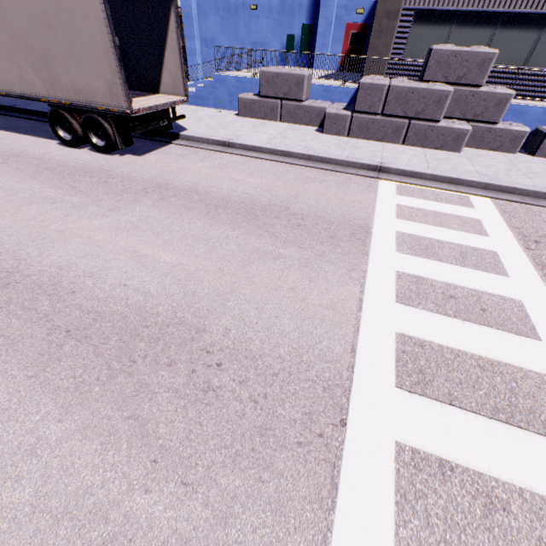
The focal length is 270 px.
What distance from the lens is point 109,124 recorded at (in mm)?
7754

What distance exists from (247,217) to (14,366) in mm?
4226

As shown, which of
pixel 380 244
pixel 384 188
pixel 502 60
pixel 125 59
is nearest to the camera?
pixel 380 244

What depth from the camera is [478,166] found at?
335 inches

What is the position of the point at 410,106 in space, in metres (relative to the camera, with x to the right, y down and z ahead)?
(4.67, -5.66, 9.26)

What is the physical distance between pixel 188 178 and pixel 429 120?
834cm

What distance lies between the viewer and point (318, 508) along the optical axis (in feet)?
7.21

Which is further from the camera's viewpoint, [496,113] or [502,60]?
[502,60]

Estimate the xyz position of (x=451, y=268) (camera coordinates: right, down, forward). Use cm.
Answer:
(314, -8, 479)

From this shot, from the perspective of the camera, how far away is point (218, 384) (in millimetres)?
2949

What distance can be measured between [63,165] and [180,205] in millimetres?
4225

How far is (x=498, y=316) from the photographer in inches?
156

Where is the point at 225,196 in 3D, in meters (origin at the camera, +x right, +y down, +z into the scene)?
(-1.13, -1.82, 6.52)

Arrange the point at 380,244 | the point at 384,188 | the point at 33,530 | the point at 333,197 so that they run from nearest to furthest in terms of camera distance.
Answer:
the point at 33,530 < the point at 380,244 < the point at 333,197 < the point at 384,188

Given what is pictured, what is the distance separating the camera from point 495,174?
8.02 m

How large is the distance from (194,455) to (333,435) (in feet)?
4.23

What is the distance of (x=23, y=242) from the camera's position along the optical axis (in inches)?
185

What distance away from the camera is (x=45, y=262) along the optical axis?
14.2 ft

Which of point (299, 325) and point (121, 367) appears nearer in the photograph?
point (121, 367)

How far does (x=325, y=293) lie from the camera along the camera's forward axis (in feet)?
13.5

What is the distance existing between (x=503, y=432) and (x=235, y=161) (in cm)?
838

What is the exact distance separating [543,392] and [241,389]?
3390 mm

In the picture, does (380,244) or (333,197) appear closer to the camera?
(380,244)
